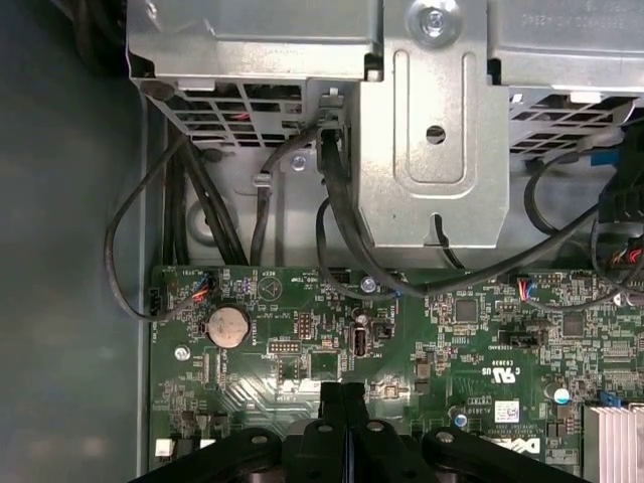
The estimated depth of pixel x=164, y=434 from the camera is 0.200 meters.
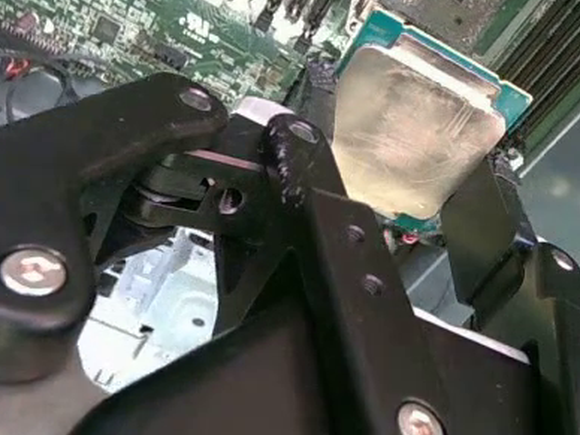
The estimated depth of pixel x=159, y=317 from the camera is 0.303 meters.
